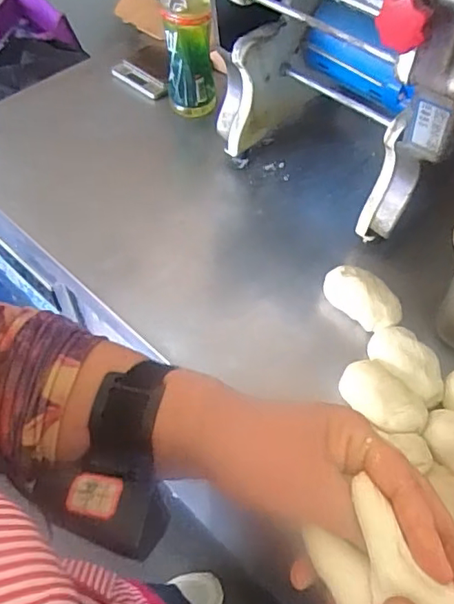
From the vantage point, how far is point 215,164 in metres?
0.79

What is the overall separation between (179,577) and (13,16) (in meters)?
1.24

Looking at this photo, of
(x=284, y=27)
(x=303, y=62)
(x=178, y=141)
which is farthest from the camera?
(x=178, y=141)

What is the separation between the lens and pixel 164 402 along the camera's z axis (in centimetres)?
30.9

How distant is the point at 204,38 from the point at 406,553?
0.71 metres

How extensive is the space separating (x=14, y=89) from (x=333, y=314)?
0.66 m

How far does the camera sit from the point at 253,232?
2.364 ft

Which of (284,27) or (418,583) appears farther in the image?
(284,27)

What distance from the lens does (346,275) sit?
0.62m

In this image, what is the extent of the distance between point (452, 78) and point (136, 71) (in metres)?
0.57

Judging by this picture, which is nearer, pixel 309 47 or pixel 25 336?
pixel 25 336

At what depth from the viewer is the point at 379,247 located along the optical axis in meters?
0.70

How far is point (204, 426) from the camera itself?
30.1cm

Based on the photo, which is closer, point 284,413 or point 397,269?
point 284,413

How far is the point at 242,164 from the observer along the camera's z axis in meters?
0.78

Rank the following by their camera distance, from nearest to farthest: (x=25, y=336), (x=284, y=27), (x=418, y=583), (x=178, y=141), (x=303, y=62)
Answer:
(x=418, y=583)
(x=25, y=336)
(x=284, y=27)
(x=303, y=62)
(x=178, y=141)

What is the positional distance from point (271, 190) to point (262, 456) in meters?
0.53

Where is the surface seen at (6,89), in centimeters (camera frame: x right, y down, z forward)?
(-36.5, -35.5, 91.9)

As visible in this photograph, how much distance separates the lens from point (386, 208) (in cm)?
63.8

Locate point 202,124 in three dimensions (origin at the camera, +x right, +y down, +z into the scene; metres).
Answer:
(-0.035, -0.270, 0.823)

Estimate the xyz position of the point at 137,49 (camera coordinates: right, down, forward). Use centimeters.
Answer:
(-15.5, -44.4, 95.3)

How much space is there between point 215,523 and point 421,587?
3.333ft

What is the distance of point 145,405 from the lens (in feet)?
1.01
